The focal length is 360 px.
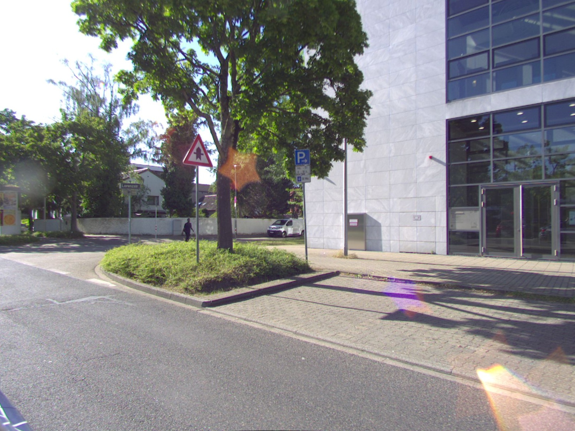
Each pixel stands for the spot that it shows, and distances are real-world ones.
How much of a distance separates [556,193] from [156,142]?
36.2m

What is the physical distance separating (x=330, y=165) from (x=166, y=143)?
24779 millimetres

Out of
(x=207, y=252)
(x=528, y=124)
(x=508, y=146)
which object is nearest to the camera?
(x=207, y=252)

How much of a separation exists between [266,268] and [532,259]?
381 inches

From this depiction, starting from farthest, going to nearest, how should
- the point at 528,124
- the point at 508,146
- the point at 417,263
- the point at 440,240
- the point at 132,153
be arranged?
the point at 132,153 → the point at 508,146 → the point at 440,240 → the point at 528,124 → the point at 417,263

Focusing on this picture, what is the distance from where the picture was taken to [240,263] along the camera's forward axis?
850 cm

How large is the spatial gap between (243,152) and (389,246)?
1448 cm

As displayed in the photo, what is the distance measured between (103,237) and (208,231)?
9.28m

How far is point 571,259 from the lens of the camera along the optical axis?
12.0 meters

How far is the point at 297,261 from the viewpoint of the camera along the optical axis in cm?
951

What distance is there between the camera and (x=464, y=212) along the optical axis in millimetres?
13924

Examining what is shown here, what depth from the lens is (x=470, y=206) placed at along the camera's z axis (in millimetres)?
13772

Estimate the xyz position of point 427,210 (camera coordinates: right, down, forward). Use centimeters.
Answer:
(568, -20, 1476)

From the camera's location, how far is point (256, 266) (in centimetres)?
855

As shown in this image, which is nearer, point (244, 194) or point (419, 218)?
point (419, 218)

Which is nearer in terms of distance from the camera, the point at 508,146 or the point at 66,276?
the point at 66,276

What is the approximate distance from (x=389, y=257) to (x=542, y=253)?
4961mm

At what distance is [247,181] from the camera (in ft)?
132

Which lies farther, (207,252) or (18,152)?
(18,152)

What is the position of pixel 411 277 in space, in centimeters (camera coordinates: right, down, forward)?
(297, 143, 871)

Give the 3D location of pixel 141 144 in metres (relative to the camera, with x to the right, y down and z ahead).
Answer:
(-17.56, -8.22, 42.32)

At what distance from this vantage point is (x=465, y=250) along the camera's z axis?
16.5 metres

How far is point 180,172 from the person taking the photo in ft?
108
